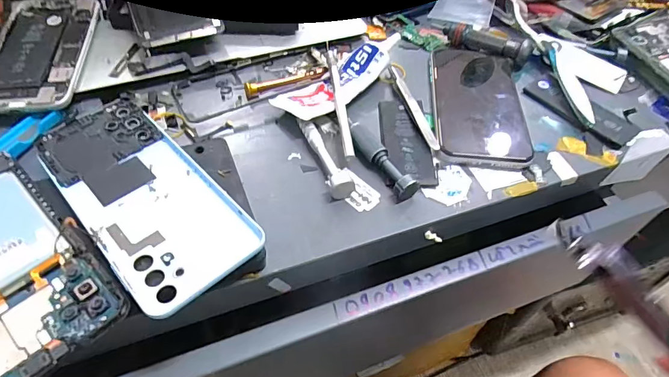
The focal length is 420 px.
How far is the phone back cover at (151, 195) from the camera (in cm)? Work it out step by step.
Opposite edges: (86, 114), (212, 287)
Physical size across the view ≈ 13.8 cm
Apparent size = √((212 - 86)² + (287 - 114)²) = 214 px
Distance from the camera = focal length · physical size / apparent size = 420 · 13.8 / 214 = 27.1 cm
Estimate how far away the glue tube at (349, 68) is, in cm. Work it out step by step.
Opposite edges: (282, 109), (400, 35)
Physical size across the view ≈ 12.2 cm
Apparent size = √((400 - 282)² + (109 - 35)²) = 139 px
Distance from the camera = focal length · physical size / apparent size = 420 · 12.2 / 139 = 36.9 cm
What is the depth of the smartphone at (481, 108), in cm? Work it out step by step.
Opposite edges: (480, 52), (480, 164)
Physical size across the view ≈ 9.8 cm
Apparent size = 164 - 52 = 112 px
Distance from the camera = focal length · physical size / apparent size = 420 · 9.8 / 112 = 36.8 cm
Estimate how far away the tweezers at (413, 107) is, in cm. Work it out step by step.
Opposite edges: (388, 66), (438, 150)
Physical size across the view ≈ 8.4 cm
Apparent size = √((438 - 388)² + (150 - 66)²) = 98 px
Distance from the camera = focal length · physical size / apparent size = 420 · 8.4 / 98 = 36.0 cm
